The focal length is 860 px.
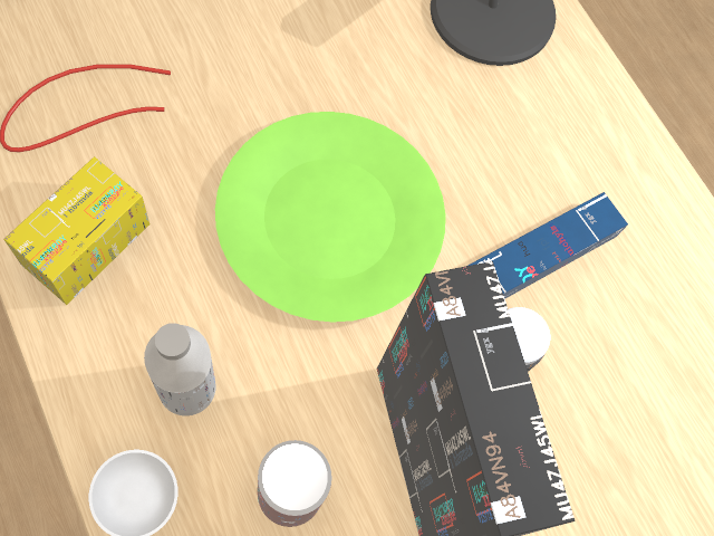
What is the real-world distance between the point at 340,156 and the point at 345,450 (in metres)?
0.342

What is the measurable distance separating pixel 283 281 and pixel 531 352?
278 millimetres

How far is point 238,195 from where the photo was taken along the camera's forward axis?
3.203 feet

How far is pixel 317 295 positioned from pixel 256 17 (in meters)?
0.382

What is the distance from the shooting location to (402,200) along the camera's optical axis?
1.004 metres

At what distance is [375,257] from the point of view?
0.978 m

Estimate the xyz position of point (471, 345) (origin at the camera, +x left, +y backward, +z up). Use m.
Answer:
(-0.085, -0.652, -0.058)

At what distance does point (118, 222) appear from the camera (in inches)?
35.16

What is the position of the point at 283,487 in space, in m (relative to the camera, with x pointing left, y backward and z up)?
(0.065, -0.759, -0.193)

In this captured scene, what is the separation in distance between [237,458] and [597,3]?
1465 mm

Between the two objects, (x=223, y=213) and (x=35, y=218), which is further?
(x=223, y=213)

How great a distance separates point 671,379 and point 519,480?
418 millimetres

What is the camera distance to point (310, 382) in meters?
0.921

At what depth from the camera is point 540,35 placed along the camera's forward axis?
3.602 ft

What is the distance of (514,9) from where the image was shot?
3.637 feet

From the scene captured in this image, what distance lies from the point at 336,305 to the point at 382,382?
0.097 meters

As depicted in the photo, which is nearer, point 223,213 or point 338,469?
point 338,469

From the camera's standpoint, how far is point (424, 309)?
69.2 cm

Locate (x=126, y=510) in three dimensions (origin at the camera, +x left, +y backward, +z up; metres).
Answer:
(0.229, -0.848, -0.241)

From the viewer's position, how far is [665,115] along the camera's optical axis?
6.064 feet
